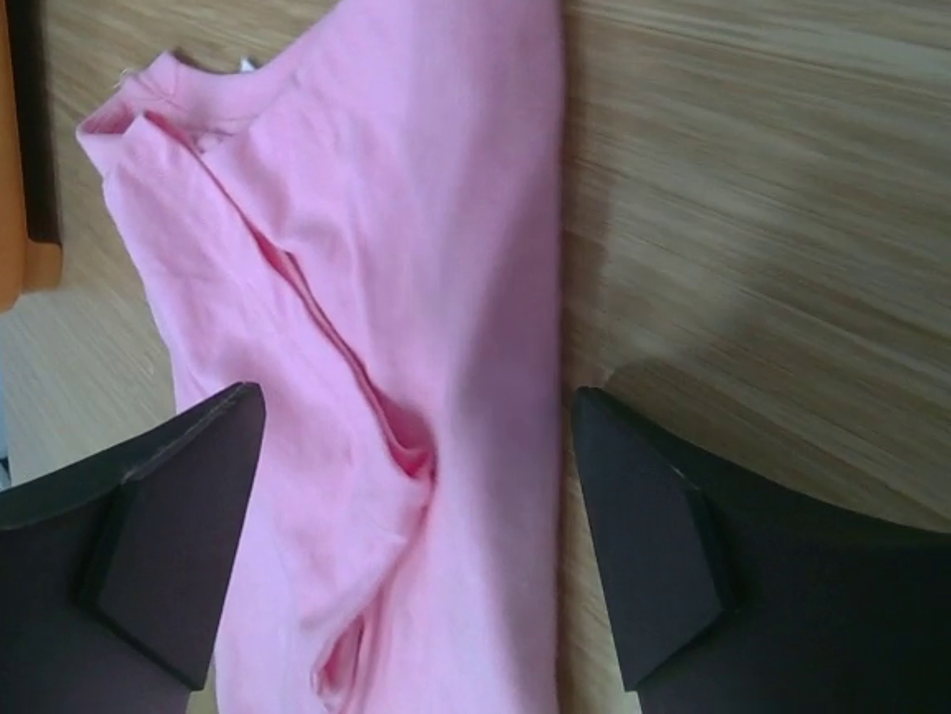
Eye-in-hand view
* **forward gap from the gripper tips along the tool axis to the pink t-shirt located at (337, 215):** 58 mm
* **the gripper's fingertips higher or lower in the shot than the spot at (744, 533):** higher
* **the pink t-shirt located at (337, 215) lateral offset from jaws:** 23 mm left
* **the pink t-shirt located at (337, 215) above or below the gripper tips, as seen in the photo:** above
